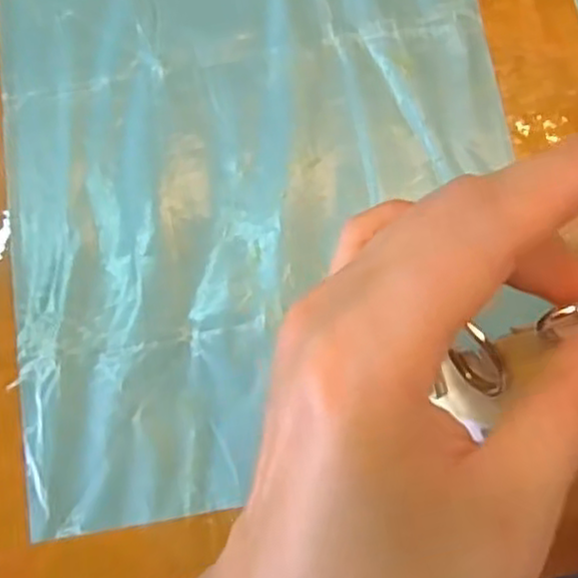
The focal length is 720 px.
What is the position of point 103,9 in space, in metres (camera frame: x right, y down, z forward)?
(-0.082, -0.127, 0.318)

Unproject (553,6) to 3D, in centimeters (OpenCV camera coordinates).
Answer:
(11.5, -12.3, 28.7)

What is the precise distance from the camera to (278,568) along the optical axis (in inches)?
6.34

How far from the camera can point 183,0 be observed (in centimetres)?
31.1

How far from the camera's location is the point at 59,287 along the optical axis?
0.313m

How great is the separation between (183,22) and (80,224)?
3.86 inches

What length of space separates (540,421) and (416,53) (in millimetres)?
193

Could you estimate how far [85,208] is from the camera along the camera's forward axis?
1.029 ft

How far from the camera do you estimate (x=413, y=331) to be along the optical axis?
135mm

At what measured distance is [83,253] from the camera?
1.026 feet

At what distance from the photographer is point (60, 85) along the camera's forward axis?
0.319 metres

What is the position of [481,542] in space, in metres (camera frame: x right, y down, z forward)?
(0.038, 0.047, 0.146)

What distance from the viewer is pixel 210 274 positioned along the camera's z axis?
11.96 inches

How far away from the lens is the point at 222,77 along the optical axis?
0.307m

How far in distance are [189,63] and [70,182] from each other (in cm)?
7.2
